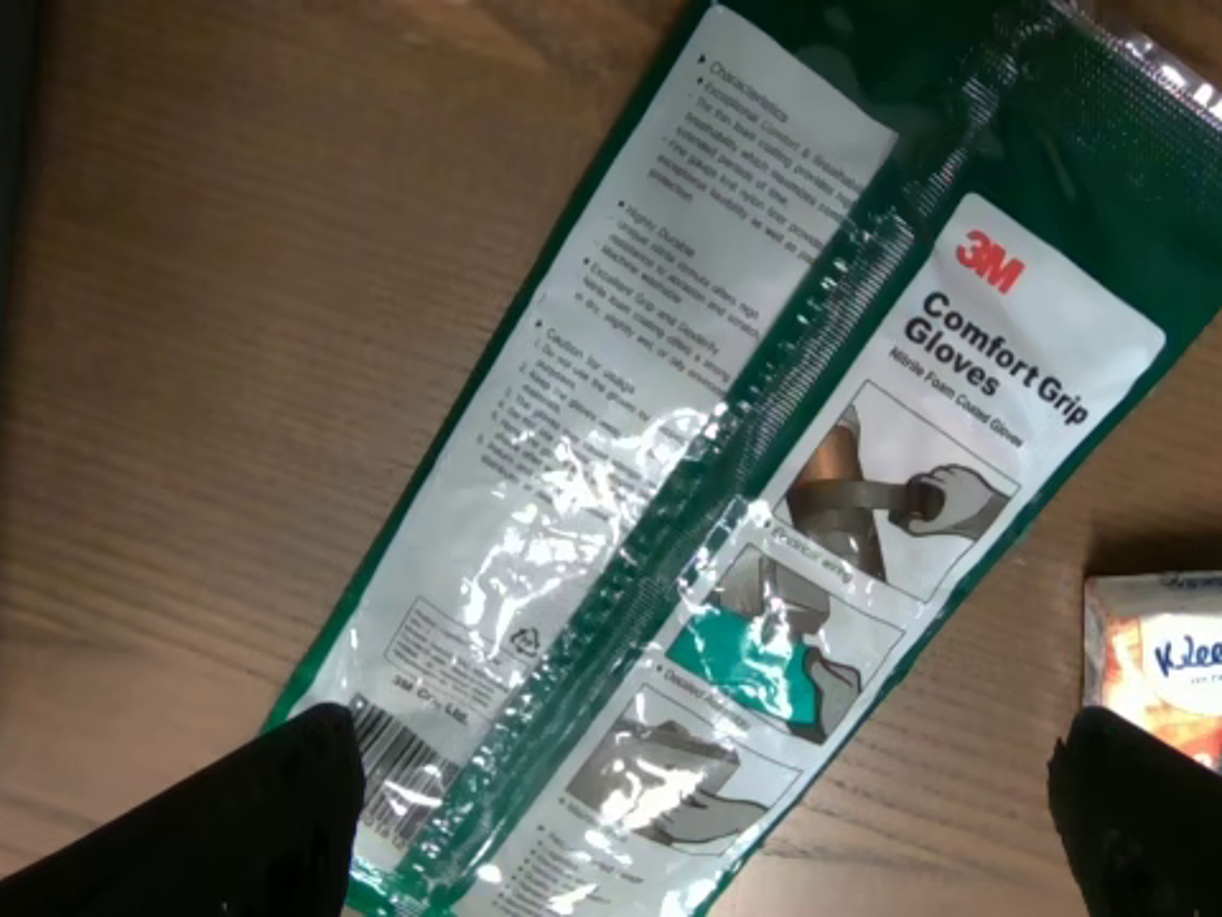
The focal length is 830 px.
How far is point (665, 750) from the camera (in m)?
0.215
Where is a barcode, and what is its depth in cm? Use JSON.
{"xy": [408, 773], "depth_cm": 22.4}
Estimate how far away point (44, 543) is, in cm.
22.6
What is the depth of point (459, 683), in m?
0.217
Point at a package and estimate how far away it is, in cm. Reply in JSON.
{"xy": [930, 207], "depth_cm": 17.9}
